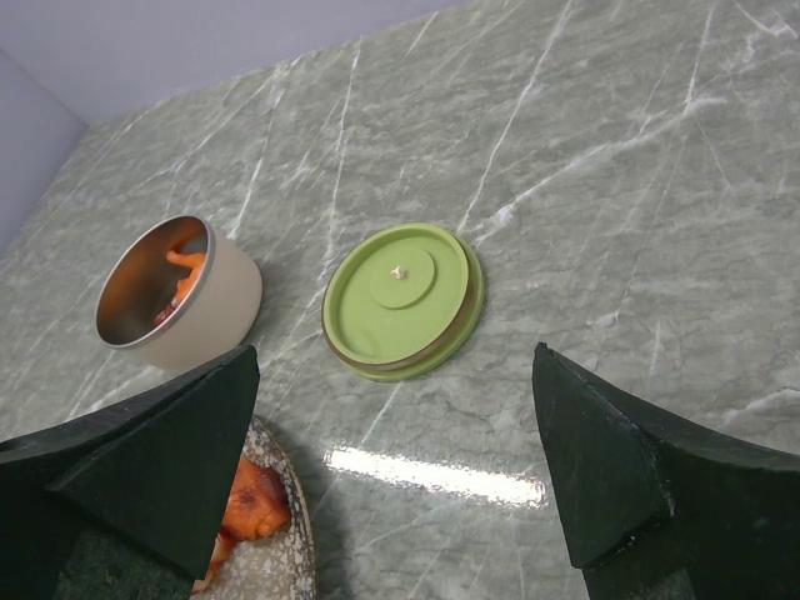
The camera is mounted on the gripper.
the green lid width estimate (inches): 4.3
camera-nearest of the food seen at <256, 509> and the green lid: food
